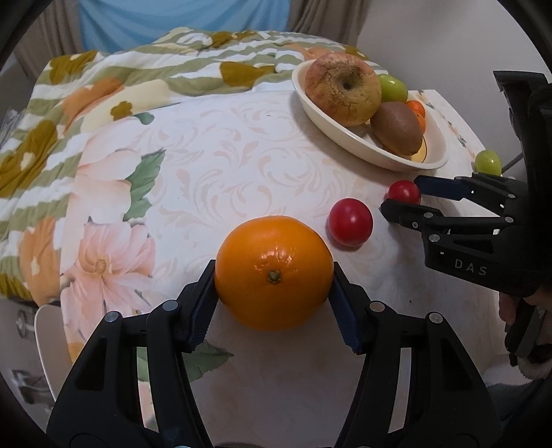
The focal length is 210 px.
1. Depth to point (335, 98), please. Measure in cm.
About 15.1cm from the camera.
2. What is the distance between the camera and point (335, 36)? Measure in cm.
I'd estimate 102.2cm.
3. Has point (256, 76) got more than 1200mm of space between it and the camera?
no
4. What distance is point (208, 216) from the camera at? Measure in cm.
14.0cm or so.
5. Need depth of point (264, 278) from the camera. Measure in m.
0.078m.
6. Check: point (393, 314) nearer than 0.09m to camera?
yes
